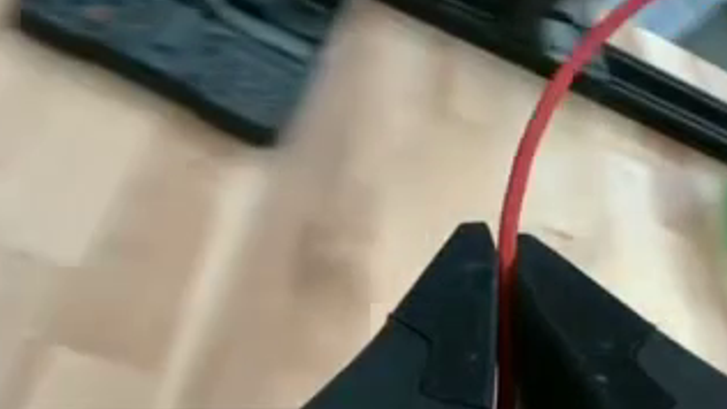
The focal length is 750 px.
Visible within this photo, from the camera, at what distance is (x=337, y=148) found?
1.454 ft

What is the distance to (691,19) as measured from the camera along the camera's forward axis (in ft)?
5.660

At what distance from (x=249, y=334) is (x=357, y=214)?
100 millimetres

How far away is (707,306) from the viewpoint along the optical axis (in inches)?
19.72

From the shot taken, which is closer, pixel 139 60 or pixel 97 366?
pixel 97 366

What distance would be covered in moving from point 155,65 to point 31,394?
0.179 m

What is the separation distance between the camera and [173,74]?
0.400 m

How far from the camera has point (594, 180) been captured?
536 millimetres

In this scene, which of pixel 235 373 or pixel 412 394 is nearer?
pixel 412 394

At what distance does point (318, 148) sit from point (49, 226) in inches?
6.09

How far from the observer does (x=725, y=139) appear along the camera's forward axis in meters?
0.639

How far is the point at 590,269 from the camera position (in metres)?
0.472

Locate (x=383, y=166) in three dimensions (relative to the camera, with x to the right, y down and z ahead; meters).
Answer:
(0.013, -0.023, 0.450)

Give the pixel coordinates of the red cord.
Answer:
[610, 17]

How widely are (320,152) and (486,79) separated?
0.185 metres

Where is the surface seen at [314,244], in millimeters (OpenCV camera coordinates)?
(-24, 20, 390)

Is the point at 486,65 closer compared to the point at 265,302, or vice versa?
the point at 265,302

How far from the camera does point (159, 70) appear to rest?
15.68 inches
